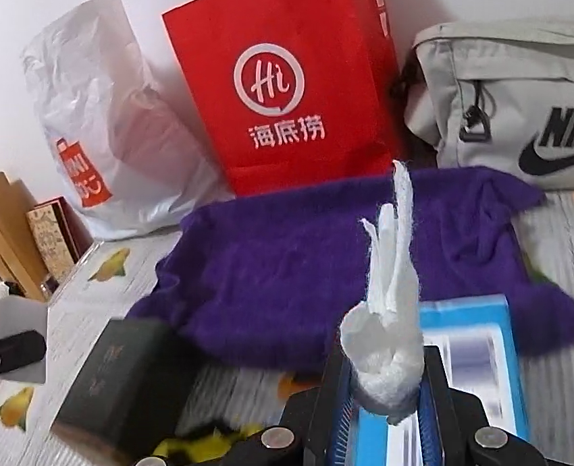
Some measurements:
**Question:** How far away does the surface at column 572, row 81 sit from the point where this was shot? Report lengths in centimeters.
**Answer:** It's about 31 cm away.

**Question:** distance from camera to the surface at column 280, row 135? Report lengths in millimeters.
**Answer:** It's about 478 mm away.

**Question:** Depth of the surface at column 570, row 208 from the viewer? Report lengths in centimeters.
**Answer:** 35 cm from the camera.

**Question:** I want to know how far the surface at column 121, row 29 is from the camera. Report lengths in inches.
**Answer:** Roughly 18 in.

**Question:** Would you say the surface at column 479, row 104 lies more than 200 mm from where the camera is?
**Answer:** Yes

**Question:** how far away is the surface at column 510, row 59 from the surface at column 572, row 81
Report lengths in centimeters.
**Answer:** I'd say 7 cm.

